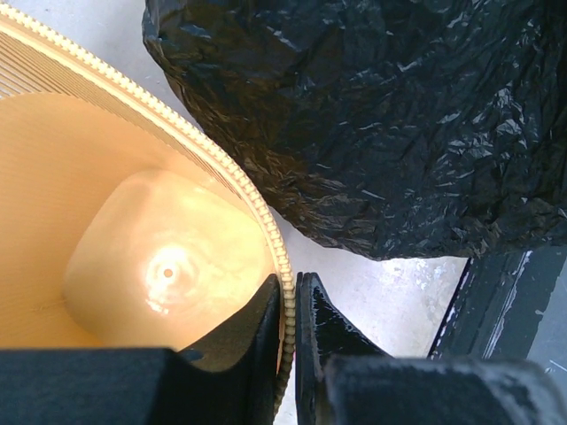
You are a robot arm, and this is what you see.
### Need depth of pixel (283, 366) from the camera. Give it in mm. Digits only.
123

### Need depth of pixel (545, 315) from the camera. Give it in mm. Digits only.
443

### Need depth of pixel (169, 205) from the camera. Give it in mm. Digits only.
224

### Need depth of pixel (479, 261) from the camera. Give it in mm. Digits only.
446

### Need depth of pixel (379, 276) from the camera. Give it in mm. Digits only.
446

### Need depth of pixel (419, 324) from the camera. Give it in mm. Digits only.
445

